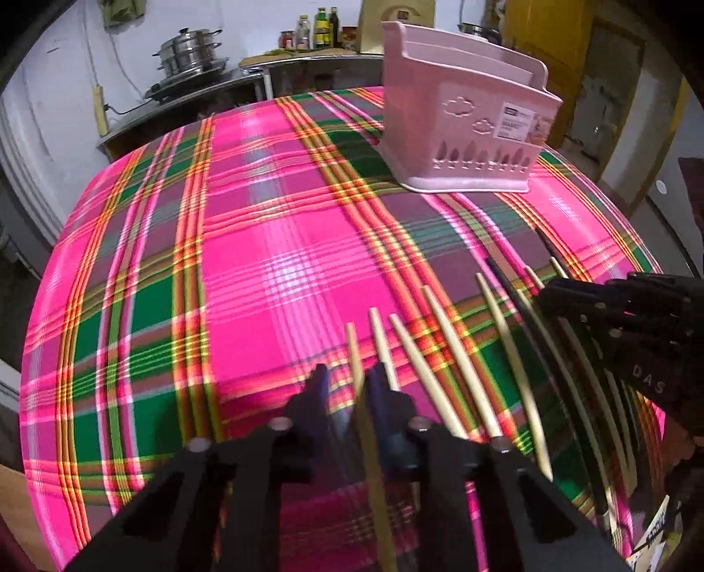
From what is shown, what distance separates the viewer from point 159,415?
0.365 feet

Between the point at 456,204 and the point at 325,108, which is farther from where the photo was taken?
the point at 325,108

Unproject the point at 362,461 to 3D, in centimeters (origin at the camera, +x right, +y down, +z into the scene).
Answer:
(0.6, 7.1, 10.6)

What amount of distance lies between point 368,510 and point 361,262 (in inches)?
5.31

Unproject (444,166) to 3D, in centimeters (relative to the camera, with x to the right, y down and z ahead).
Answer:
(7.8, -11.0, 19.0)

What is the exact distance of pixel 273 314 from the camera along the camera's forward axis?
14.4cm

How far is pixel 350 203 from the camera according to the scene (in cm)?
19.5

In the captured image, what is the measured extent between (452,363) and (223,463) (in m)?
0.113

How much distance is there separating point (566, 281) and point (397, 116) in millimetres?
178

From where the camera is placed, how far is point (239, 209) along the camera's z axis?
0.636 ft

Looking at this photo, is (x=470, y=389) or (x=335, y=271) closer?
(x=470, y=389)

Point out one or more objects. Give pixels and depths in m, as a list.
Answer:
- pale chopstick (353, 351): 0.133 m

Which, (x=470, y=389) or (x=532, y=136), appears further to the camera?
(x=532, y=136)

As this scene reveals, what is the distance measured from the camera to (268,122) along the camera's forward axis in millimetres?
300

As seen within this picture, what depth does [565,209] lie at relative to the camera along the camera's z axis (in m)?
0.205

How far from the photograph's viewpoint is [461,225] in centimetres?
18.1

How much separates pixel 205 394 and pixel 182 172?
25.5 cm

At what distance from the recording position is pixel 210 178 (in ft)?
0.737
